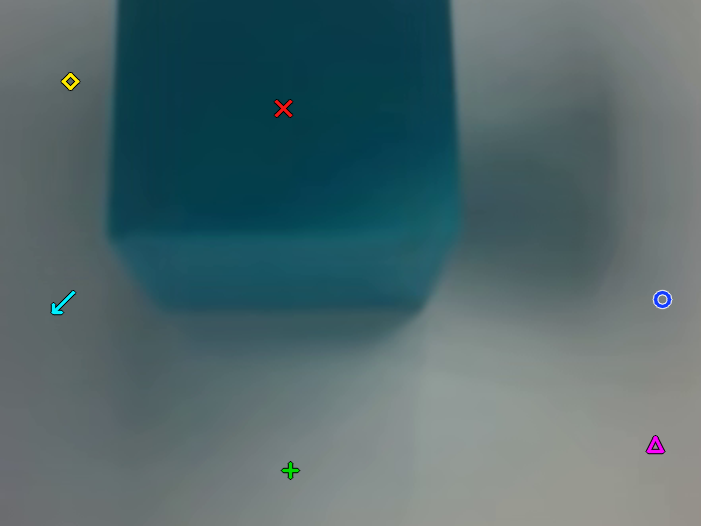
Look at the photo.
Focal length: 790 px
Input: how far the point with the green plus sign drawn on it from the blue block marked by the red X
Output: Roughly 0.054 m.
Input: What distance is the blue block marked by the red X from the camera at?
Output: Roughly 0.088 m.
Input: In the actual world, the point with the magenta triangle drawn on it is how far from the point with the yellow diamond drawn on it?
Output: Roughly 0.105 m.
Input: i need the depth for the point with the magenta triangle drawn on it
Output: Roughly 0.119 m.
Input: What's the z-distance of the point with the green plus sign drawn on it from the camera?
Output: Roughly 0.116 m.
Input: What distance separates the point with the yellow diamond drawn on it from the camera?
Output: Roughly 0.126 m.
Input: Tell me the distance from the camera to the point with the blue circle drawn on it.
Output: Roughly 0.124 m.
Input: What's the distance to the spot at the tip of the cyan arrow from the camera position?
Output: Roughly 0.119 m.
